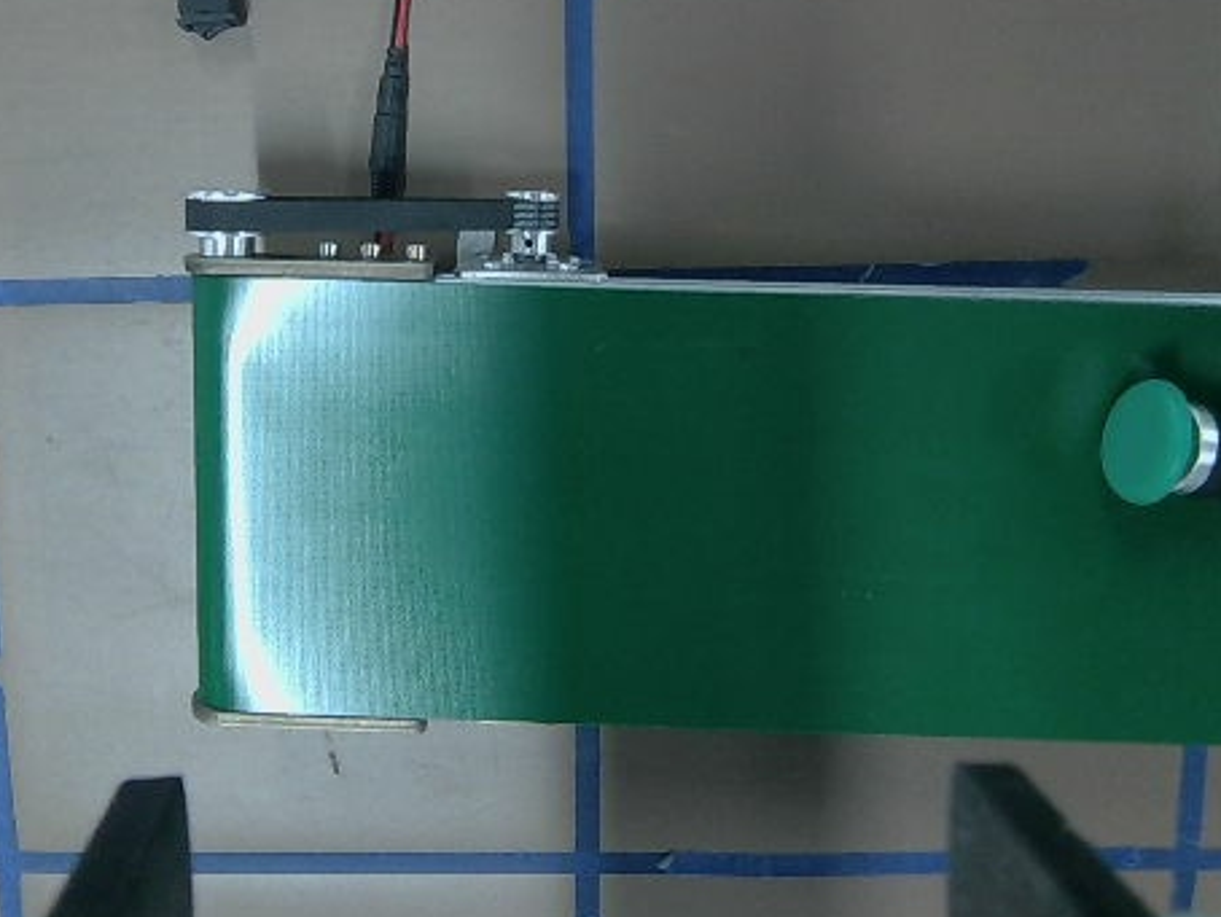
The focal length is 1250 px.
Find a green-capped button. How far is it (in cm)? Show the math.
Location: (1149, 439)
Edge pixels: (1151, 380), (1151, 504)
Size in pixels = 504 - 380 = 124 px
Real size ~ 3.8 cm
Distance from the camera = focal length * real size / size in pixels = 1250 * 3.8 / 124 = 38.3 cm
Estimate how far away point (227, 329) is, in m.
0.405
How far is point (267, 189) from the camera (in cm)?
46.9
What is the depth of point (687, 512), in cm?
40.8
